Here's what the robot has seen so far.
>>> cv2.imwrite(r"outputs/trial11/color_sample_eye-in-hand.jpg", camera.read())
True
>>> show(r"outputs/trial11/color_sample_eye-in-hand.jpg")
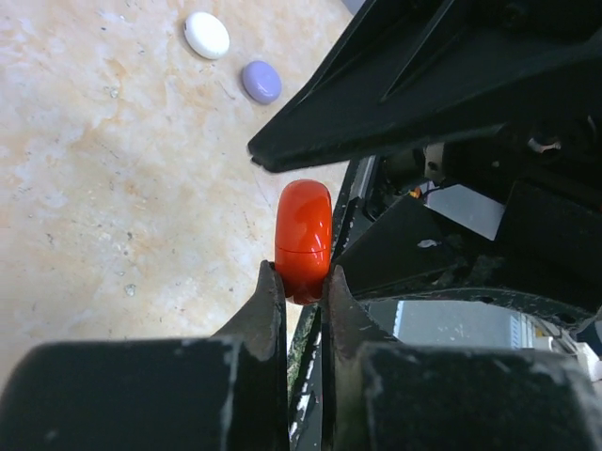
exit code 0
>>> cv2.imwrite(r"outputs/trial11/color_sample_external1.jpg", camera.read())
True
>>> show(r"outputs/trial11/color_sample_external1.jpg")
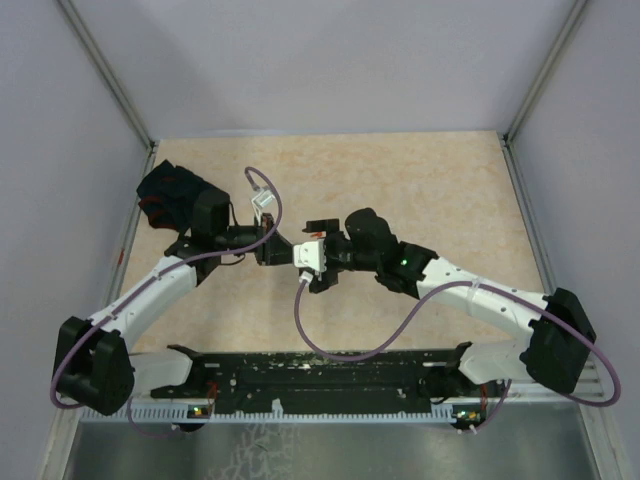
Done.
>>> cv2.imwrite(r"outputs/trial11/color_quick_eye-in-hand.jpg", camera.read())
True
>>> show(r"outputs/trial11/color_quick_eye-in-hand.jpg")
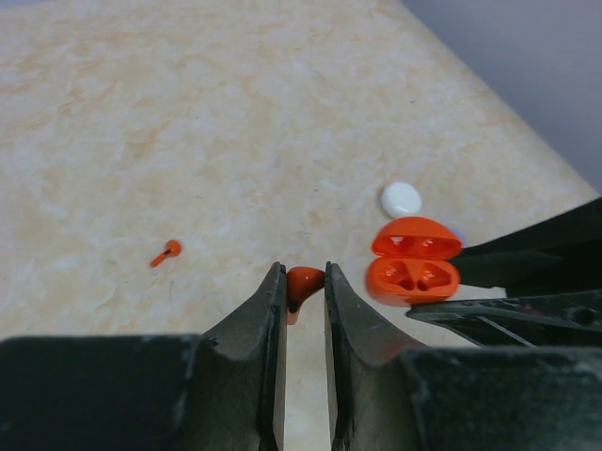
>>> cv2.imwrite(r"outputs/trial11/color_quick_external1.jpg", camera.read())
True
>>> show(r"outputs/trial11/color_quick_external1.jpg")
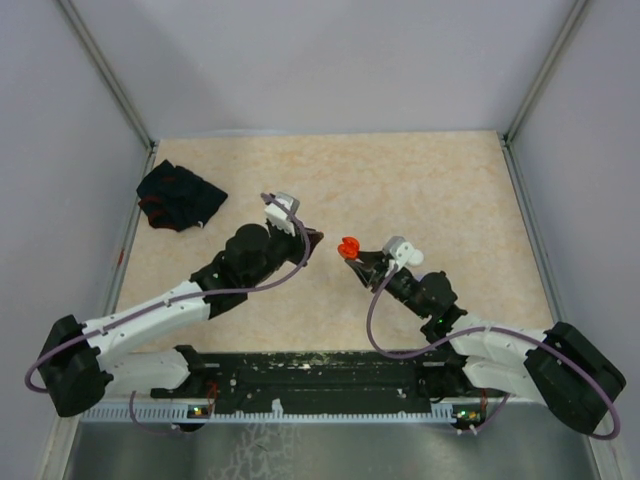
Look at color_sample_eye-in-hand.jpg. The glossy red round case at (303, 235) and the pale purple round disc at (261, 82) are 0.34 m apart.
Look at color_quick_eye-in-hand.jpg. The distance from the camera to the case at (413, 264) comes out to 0.19 m.
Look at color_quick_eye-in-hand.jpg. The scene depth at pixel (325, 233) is 0.41 m.
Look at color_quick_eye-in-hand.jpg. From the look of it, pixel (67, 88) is 0.41 m from the camera.
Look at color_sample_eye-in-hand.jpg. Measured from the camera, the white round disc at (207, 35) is 0.38 m away.
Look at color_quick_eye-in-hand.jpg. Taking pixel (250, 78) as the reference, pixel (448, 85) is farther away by 0.10 m.
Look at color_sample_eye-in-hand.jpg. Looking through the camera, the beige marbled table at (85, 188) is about 0.28 m away.
